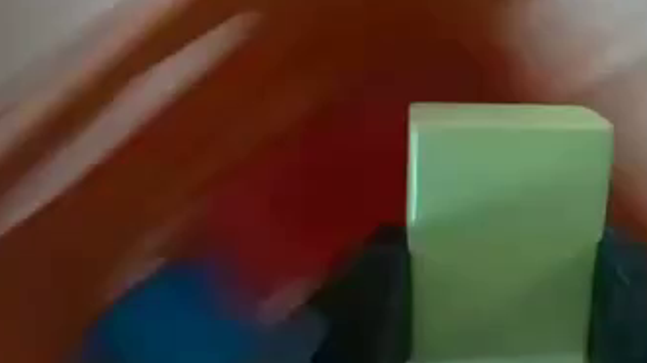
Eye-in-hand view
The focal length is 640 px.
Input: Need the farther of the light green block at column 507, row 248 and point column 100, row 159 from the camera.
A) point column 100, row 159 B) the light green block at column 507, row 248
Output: A)
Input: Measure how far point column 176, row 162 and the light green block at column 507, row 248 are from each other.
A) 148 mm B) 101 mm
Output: B)
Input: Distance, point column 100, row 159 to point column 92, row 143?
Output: 4 mm
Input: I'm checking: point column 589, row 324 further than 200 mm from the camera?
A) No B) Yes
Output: A)
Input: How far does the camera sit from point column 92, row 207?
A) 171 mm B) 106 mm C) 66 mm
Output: A)
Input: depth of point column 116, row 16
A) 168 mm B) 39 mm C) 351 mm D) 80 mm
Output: A)
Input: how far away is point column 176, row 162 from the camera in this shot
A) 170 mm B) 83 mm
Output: A)
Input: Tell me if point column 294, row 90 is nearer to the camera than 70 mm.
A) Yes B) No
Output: B)
